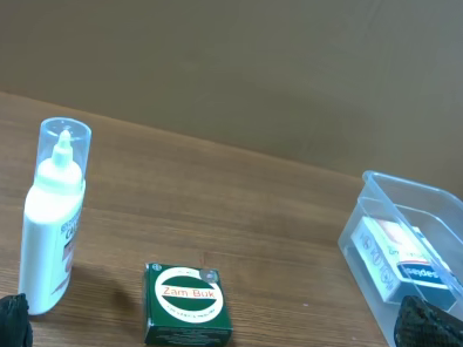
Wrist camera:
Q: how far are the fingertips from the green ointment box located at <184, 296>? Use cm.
20.8
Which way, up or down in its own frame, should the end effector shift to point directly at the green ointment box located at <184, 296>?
down
